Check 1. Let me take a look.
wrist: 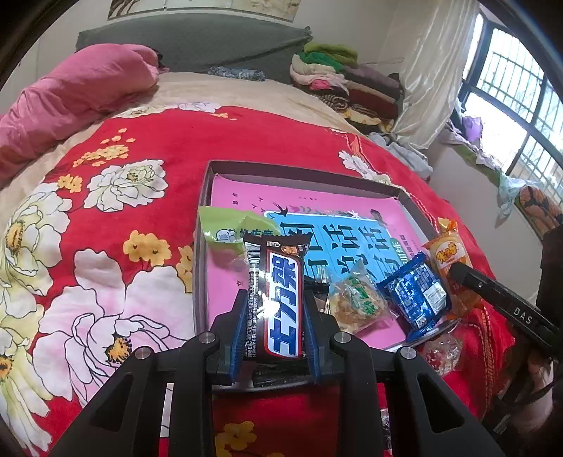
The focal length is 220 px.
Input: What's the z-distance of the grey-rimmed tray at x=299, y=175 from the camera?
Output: 27.2 centimetres
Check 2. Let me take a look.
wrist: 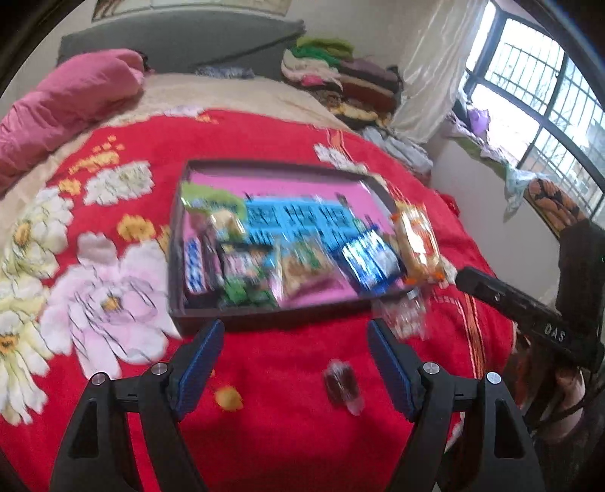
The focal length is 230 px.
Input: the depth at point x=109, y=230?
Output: 18.3 centimetres
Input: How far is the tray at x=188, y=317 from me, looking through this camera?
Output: 14.6 centimetres
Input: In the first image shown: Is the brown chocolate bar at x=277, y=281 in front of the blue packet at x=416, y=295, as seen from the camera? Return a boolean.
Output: True
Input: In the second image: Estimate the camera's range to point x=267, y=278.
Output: 18.9 centimetres
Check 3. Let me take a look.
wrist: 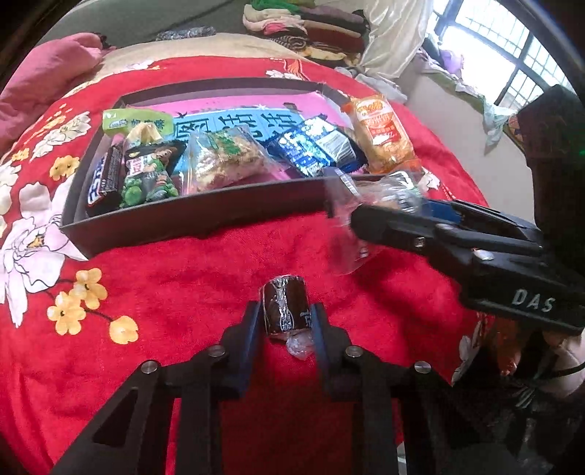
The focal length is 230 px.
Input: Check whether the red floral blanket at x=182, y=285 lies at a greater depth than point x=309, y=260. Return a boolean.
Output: False
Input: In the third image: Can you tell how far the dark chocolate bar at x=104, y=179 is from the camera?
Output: 10.8 centimetres
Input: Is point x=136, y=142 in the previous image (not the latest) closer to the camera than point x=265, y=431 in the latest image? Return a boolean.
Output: False
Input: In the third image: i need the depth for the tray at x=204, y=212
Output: 12.6 centimetres
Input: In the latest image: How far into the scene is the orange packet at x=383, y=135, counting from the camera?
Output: 16.8 centimetres
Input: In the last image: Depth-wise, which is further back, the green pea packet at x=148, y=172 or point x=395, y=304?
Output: Point x=395, y=304
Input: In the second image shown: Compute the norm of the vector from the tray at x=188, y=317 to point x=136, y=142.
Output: 37.6 centimetres
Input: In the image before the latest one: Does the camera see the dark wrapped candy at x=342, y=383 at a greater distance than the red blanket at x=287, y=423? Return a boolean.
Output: True
